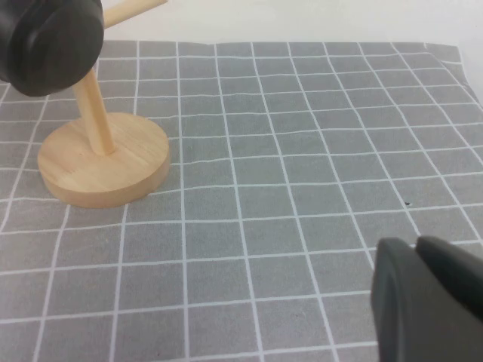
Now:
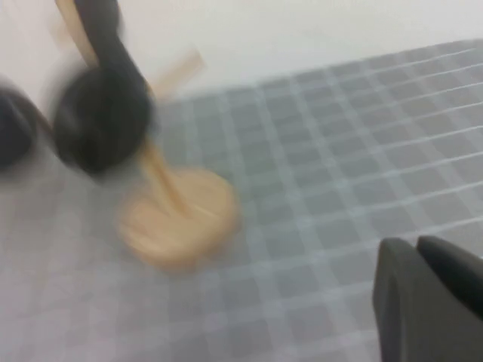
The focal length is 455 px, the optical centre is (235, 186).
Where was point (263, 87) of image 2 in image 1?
[218, 46]
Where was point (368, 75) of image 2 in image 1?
[325, 56]
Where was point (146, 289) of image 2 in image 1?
[55, 228]
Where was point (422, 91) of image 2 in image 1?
[373, 83]
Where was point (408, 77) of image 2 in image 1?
[363, 67]
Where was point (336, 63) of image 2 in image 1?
[297, 39]
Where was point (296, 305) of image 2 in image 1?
[215, 266]
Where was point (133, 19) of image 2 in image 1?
out of view
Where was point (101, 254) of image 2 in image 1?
[10, 183]
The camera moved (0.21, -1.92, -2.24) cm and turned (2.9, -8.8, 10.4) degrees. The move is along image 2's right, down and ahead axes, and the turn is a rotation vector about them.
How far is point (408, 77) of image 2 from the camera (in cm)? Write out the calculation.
Same point in image 1: (363, 67)
Lens distortion: small
Without the rotation = (363, 67) rotated by (-2.9, 8.8, -10.4) degrees = (417, 57)
Parallax in y = 57 − 77 = -20 px
Pixels from centre = 57 − 186 = -129 px
Depth = (focal length × move down − pixels from centre × move ahead) ÷ parallax = (455 × (-1.92) − (-129) × (-2.24)) ÷ (-20) = (-873.6 − 288.96) ÷ (-20) = -1162.56 ÷ (-20) = 58.1 cm
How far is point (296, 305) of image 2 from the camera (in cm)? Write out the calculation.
Same point in image 1: (215, 266)
Lens distortion: small
Without the rotation = (215, 266) rotated by (-2.9, 8.8, -10.4) degrees = (302, 287)
Parallax in y = 287 − 305 = -18 px
Pixels from centre = 287 − 186 = 101 px
Depth = (focal length × move down − pixels from centre × move ahead) ÷ parallax = (455 × (-1.92) − 101 × (-2.24)) ÷ (-18) = (-873.6 − (-226.24)) ÷ (-18) = -647.36 ÷ (-18) = 36.0 cm
